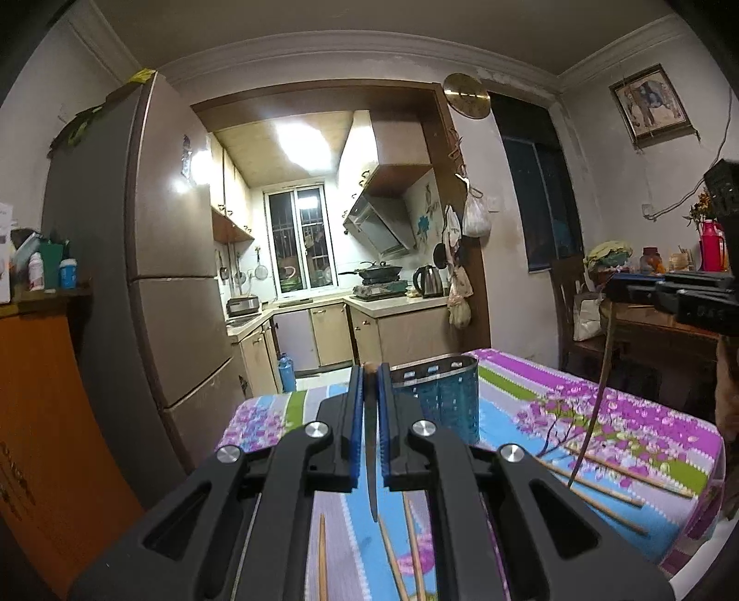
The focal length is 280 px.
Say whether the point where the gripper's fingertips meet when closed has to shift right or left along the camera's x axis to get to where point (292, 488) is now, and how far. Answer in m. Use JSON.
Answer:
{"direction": "left", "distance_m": 0.017}

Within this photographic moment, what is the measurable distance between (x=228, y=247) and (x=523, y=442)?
3.46 m

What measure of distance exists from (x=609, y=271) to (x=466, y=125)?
1396 mm

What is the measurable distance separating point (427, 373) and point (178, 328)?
725 mm

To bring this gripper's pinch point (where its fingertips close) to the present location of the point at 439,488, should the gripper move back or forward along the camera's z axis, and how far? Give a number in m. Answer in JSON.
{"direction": "back", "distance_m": 0.078}

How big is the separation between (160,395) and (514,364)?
0.94 m

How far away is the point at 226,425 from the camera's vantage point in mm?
864

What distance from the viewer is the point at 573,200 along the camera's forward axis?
1764mm

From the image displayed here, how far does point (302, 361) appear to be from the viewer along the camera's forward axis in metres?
3.02

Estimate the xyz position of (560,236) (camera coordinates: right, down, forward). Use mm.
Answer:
(1428, -525, 1734)

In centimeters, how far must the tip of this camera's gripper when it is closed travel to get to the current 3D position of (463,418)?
30.6

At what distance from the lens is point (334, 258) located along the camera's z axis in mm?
3558

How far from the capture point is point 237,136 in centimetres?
188.1

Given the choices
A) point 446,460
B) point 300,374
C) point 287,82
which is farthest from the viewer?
point 300,374

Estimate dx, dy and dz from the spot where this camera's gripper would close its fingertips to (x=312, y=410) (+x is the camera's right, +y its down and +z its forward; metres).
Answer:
(-0.135, 0.208, 0.492)

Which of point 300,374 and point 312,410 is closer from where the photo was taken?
point 312,410

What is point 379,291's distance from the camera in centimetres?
221.7

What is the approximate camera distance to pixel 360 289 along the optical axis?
2.48 meters

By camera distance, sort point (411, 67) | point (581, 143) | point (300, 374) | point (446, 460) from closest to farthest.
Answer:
1. point (446, 460)
2. point (411, 67)
3. point (581, 143)
4. point (300, 374)

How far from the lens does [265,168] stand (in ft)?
8.92

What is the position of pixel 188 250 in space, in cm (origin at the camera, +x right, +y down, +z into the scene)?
(-63.1, -19.1, 82.4)

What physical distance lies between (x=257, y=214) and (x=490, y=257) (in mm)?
2861

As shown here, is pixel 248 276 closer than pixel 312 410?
No

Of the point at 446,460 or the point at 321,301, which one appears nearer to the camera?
the point at 446,460

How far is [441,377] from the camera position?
0.36 m

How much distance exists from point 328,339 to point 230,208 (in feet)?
5.54

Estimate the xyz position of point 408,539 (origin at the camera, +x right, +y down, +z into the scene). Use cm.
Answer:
(4.2, 25.7, 23.2)
